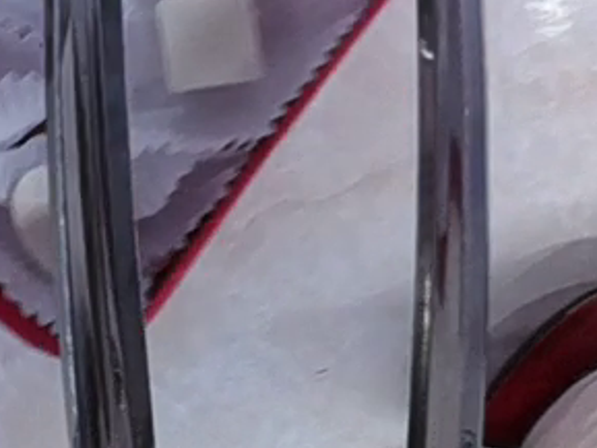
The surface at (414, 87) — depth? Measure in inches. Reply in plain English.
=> The camera is separated from the surface at (414, 87) by 9.2 in.
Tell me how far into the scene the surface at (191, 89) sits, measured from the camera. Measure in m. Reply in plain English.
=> The camera is separated from the surface at (191, 89) by 0.201 m.
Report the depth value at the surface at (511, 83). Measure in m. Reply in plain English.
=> The camera sees the surface at (511, 83) at a depth of 0.240 m.
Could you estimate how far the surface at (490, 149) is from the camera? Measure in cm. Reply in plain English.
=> The range from the camera to the surface at (490, 149) is 24.0 cm.
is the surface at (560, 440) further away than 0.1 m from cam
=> Yes.
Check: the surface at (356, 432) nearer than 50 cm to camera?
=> Yes.
